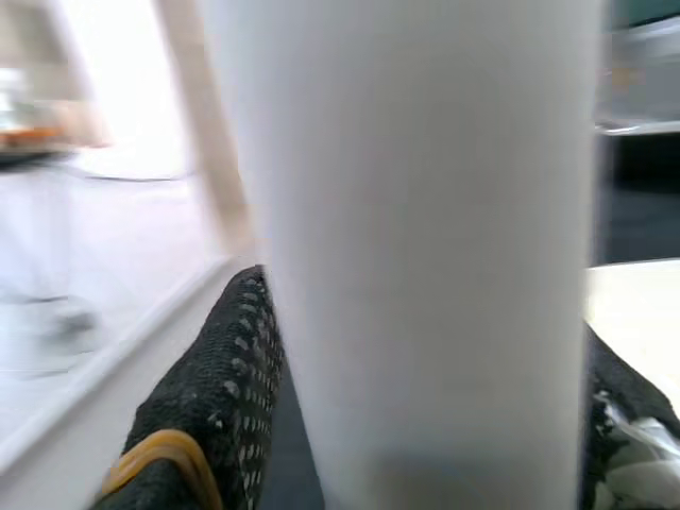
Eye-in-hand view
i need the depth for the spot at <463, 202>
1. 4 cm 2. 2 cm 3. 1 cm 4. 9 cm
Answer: 1. 4 cm
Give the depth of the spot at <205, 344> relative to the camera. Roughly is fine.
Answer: 6 cm.
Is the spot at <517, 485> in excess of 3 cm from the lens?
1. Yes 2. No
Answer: 1. Yes
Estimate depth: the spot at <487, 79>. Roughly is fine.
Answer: 4 cm.
